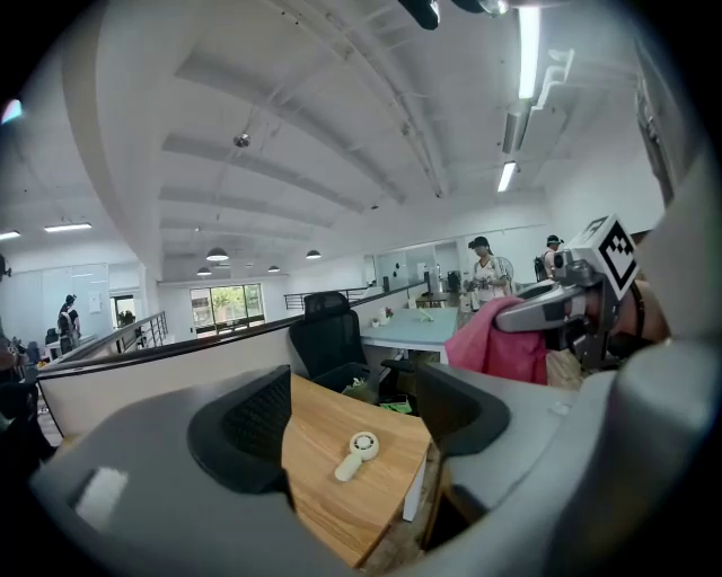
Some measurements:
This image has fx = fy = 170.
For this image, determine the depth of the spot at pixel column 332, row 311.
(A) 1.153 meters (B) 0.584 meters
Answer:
(A) 1.153 meters
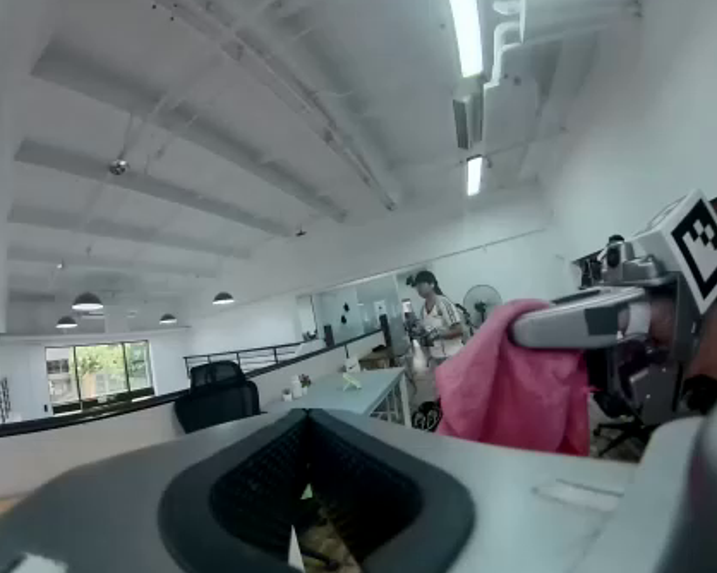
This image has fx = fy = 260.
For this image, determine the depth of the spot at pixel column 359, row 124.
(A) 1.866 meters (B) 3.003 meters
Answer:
(B) 3.003 meters
